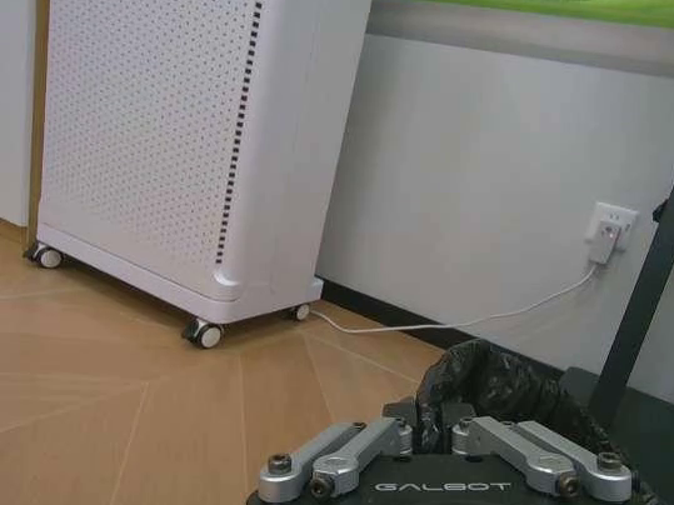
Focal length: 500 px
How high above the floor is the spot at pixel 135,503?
about 0 mm

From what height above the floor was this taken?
about 424 mm

